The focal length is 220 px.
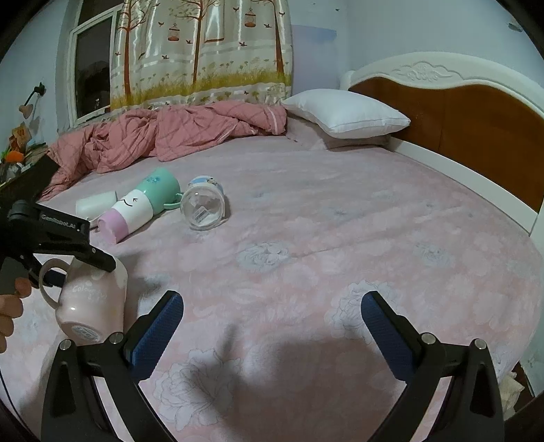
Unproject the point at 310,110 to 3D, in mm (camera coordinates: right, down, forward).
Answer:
(176, -512, 887)

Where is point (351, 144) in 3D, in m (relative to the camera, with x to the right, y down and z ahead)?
(0.357, -0.350, 0.880)

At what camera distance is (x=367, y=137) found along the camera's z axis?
2.694 feet

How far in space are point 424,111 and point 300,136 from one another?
0.639 m

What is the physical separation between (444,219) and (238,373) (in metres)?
0.470

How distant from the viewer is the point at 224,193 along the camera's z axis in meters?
0.509

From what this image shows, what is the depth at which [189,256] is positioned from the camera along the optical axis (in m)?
0.305

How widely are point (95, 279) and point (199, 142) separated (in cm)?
96.1

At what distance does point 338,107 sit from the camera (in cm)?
74.6

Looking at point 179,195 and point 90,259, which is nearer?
point 90,259

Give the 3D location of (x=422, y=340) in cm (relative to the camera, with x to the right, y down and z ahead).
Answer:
(5.8, 4.5, 5.7)

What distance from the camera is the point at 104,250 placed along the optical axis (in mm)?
318

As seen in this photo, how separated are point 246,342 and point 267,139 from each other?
3.439 ft

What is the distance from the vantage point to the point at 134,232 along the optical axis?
37.4cm

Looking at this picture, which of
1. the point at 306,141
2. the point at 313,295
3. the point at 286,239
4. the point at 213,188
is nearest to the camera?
the point at 313,295

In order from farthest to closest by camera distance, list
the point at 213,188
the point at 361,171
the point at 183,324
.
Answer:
the point at 361,171
the point at 213,188
the point at 183,324

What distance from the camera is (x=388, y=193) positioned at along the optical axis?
0.466 meters

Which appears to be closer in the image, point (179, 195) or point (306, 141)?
point (179, 195)

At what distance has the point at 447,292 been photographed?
0.642 feet

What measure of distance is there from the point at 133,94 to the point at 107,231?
1246mm

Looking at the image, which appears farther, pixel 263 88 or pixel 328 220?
pixel 263 88

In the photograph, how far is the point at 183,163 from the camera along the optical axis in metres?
0.795

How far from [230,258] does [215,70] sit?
127.9 cm
